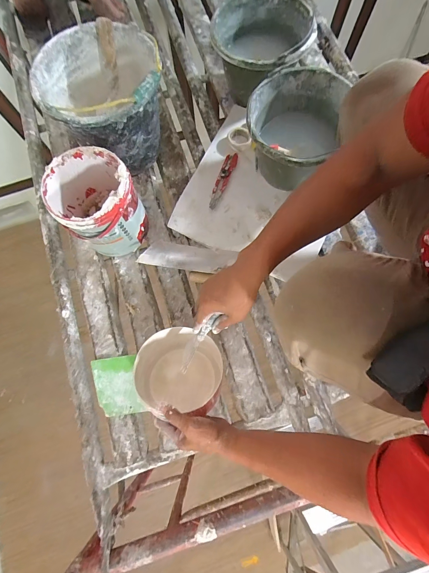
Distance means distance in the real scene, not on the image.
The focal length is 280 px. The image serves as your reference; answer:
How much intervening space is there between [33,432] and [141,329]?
82.14 inches

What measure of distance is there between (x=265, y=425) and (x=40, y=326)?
93.06 inches

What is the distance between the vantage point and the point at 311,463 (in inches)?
15.23

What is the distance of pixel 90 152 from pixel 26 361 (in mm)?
2243

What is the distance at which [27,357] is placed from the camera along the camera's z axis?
7.322ft

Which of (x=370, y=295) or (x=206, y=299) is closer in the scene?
(x=370, y=295)

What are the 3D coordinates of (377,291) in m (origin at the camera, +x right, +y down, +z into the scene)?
(0.159, 0.005, 0.270)

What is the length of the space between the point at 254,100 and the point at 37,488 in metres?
2.652

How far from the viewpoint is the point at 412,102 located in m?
0.272

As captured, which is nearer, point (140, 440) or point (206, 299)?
point (206, 299)

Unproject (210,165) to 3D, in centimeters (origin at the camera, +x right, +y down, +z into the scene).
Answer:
(-1.2, -32.6, 74.3)

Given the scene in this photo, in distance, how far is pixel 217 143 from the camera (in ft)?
2.480

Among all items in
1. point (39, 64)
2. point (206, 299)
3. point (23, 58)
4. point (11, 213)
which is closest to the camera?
point (206, 299)

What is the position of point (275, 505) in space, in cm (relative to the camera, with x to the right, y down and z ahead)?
(12.3, 44.3, 56.0)

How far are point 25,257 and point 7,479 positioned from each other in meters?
1.657

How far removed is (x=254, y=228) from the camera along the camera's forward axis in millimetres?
700

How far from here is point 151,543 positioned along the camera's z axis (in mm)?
553

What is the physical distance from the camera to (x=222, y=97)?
0.792m

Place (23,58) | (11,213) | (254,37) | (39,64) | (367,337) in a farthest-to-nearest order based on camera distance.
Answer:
(11,213)
(23,58)
(254,37)
(39,64)
(367,337)

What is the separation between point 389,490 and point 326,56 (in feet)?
3.583

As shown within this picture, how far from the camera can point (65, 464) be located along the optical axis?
82.11 inches

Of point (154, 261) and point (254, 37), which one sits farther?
point (254, 37)

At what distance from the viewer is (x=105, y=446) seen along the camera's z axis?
614mm
